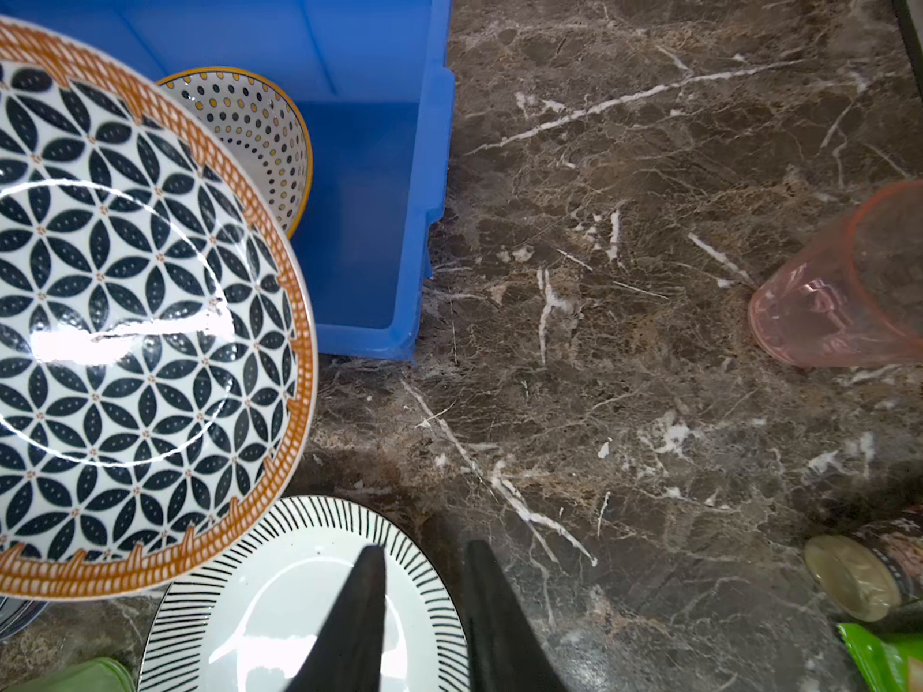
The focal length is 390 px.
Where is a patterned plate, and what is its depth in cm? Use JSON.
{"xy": [93, 323], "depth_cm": 16.8}
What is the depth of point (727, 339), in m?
0.274
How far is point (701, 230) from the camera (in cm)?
29.3
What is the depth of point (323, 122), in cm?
34.6
